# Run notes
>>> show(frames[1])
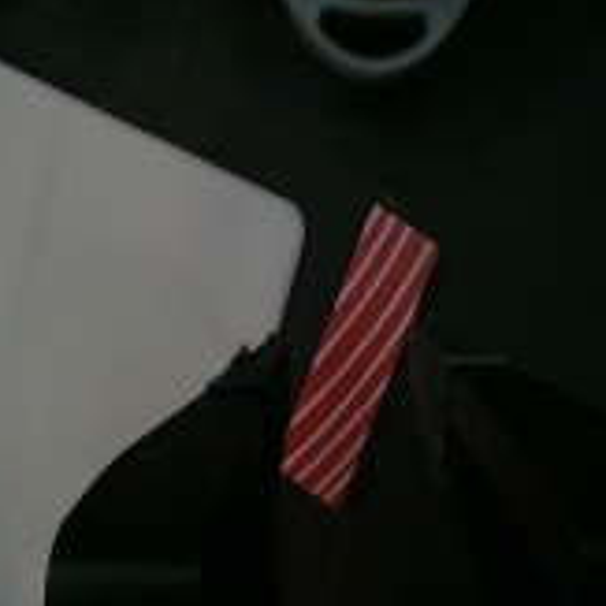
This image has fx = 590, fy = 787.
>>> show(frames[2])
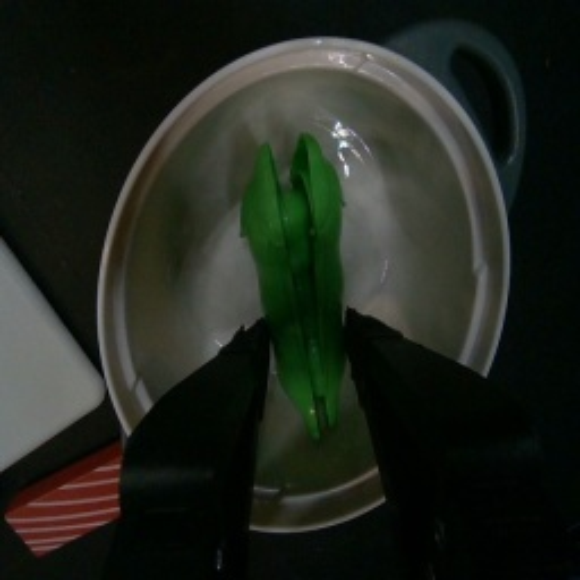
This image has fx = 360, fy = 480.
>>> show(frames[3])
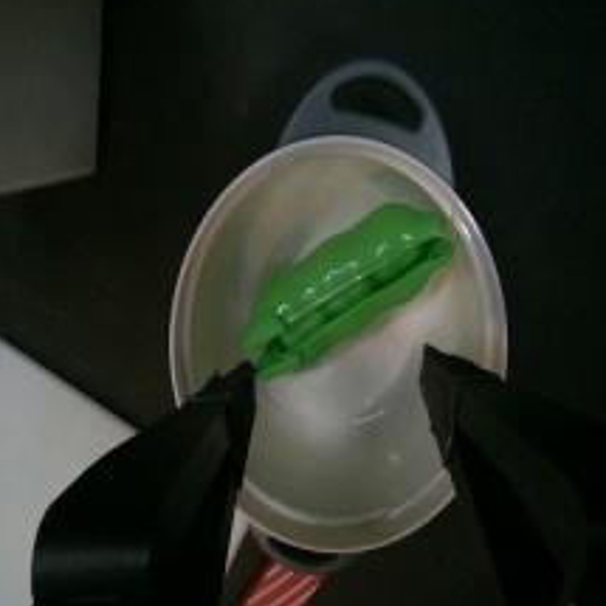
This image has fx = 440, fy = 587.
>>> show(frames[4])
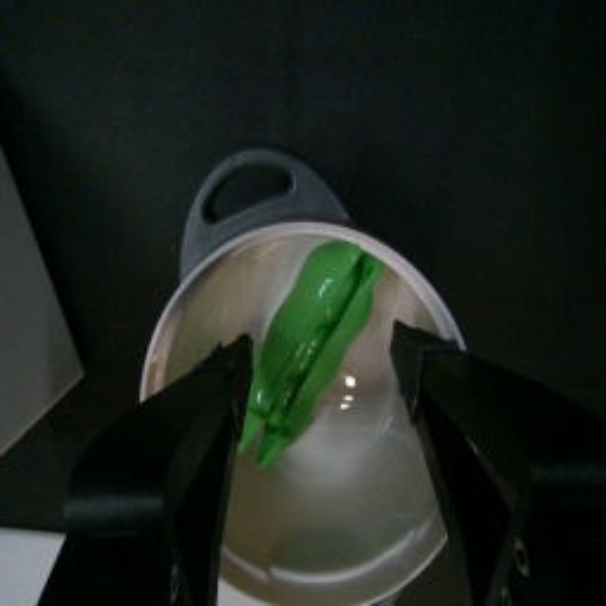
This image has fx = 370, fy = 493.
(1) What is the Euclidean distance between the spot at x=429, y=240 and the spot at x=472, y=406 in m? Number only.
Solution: 0.080
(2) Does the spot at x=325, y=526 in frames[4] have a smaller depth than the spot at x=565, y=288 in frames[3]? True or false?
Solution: true
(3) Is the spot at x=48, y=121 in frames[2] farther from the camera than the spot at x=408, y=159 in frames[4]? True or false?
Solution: false
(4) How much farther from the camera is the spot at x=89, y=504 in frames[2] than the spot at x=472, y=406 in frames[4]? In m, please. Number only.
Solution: 0.074
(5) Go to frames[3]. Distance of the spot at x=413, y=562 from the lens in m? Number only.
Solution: 0.223
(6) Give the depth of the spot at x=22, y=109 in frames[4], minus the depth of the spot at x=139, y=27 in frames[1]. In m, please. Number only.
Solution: -0.056
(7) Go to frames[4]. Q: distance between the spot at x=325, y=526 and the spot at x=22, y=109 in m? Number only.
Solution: 0.185
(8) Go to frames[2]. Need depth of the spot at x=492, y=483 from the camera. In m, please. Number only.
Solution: 0.071
